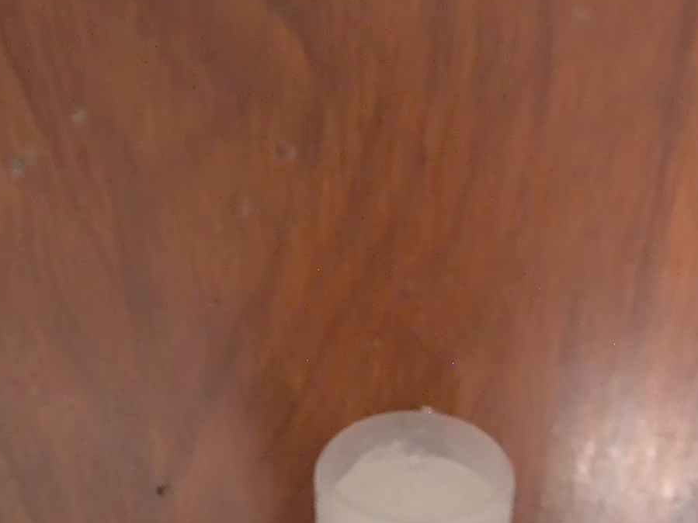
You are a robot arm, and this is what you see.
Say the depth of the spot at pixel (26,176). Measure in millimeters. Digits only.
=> 79
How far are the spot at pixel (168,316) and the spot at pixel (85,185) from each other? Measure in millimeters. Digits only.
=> 19
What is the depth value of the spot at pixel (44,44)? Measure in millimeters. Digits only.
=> 75
